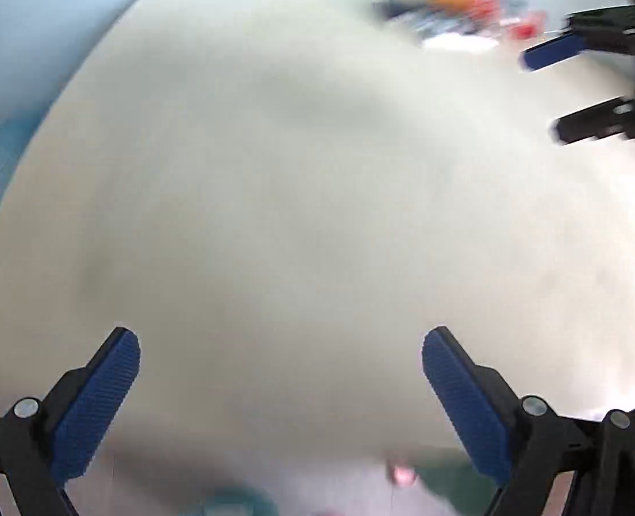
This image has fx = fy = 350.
Q: How far back from the lens is the point at (436, 308)?
A) 28 centimeters B) 19 centimeters
A: A)
Q: Please identify which of the point at (151, 378) and the pale wooden tabletop located at (308, 179) is nearest the camera.
A) the point at (151, 378) B) the pale wooden tabletop located at (308, 179)
A: A)
Q: What's the z-distance of the point at (264, 258) from the camera?
A) 28 centimeters B) 6 centimeters C) 13 centimeters
A: A)
Q: I want to know how far the point at (347, 227) is from the camera.
A) 66 centimeters B) 30 centimeters
A: B)
Q: What's the distance between the point at (429, 443) and the pale wooden tabletop located at (308, 179)?
A) 25 centimeters B) 3 centimeters C) 12 centimeters D) 5 centimeters
A: A)
Q: Depth reading at the point at (43, 470)?
A) 3 centimeters B) 2 centimeters C) 4 centimeters D) 7 centimeters
A: C)
